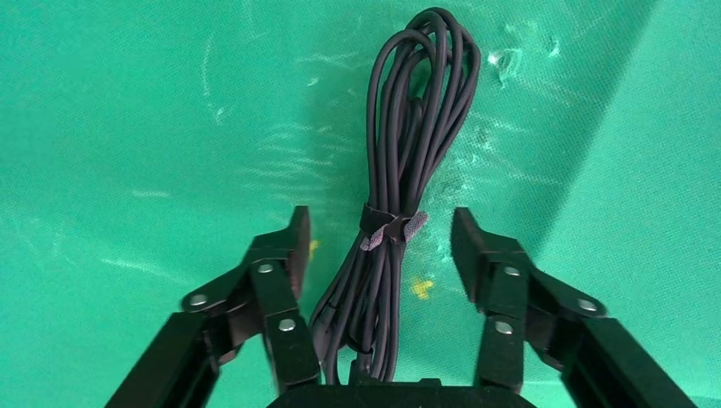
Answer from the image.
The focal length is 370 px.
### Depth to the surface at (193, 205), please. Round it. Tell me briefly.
The estimated depth of the surface at (193, 205) from the camera is 19 centimeters.

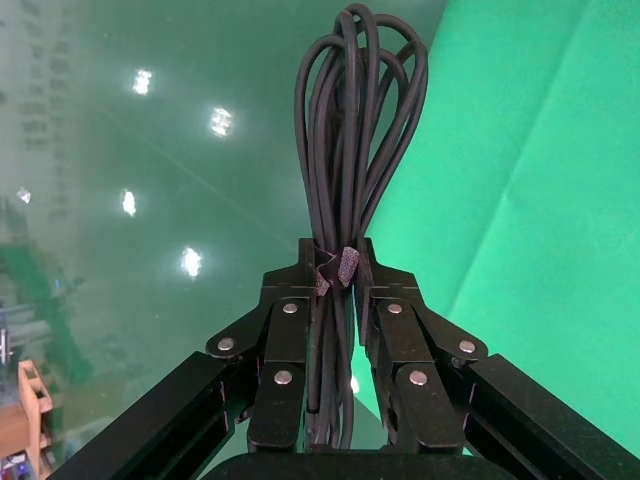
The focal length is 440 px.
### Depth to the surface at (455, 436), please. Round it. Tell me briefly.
The estimated depth of the surface at (455, 436) from the camera is 8 centimeters.

